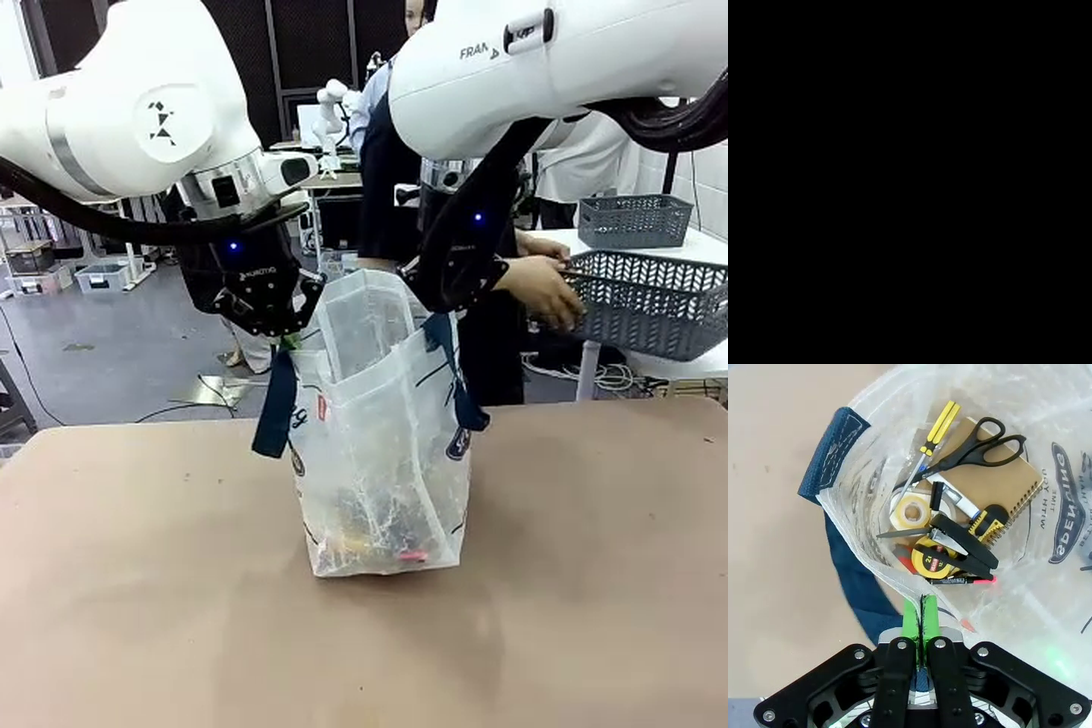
Could you check which is nearer to the camera, the spot at pixel column 834, row 641 or the yellow tape measure at pixel column 933, row 559? The yellow tape measure at pixel column 933, row 559
hey which is further back, the spot at pixel column 845, row 608 or the spot at pixel column 921, row 440 The spot at pixel column 845, row 608
Say whether the spot at pixel column 777, row 413 sits closer to the lens than the spot at pixel column 887, row 688 does. Return a boolean. False
What's the distance to the brown spiral notebook at pixel column 1006, row 486 from the camera position? About 36.6 cm
